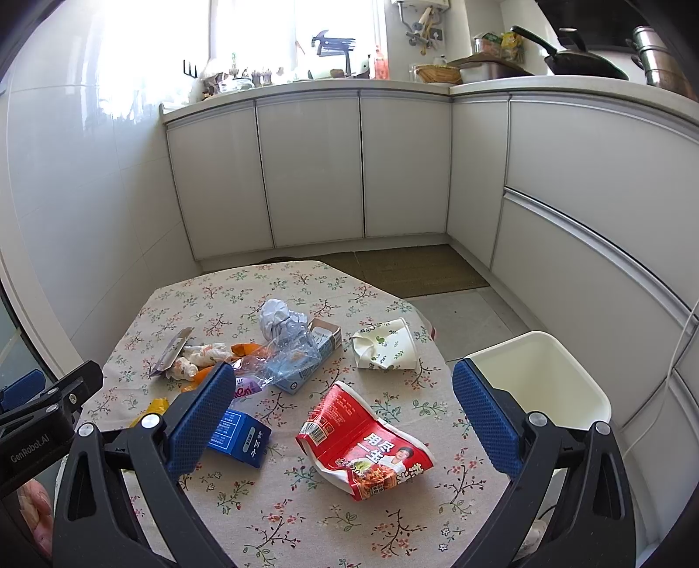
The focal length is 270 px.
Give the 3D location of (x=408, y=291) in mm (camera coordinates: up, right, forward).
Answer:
(-7, 237, 983)

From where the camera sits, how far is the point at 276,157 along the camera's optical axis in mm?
945

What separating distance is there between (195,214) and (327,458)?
1.121 meters

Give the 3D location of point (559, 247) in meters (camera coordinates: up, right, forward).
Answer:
(0.109, 0.567, 0.536)

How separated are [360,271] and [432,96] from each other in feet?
2.698

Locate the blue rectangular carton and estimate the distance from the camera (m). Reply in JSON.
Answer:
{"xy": [238, 437], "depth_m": 0.242}

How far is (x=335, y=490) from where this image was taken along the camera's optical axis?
0.224 m

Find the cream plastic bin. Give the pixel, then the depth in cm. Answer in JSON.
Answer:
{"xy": [538, 376], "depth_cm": 39.2}

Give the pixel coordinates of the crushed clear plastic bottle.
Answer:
(284,354)

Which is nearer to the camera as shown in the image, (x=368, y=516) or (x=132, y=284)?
(x=368, y=516)

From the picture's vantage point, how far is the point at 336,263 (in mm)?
1180

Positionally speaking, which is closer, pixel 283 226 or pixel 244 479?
pixel 244 479

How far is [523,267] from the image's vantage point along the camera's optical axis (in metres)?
0.705

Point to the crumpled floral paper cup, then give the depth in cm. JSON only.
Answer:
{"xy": [385, 345], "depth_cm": 36.5}

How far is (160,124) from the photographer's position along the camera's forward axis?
2.444 feet

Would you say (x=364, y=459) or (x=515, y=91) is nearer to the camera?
(x=364, y=459)

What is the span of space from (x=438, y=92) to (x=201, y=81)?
127.3 cm

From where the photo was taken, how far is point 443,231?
122.0cm

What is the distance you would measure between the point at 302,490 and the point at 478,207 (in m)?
1.028

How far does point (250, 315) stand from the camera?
47.2 centimetres

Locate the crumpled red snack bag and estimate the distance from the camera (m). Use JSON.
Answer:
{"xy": [365, 446], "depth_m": 0.242}

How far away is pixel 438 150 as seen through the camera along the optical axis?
100.0 centimetres
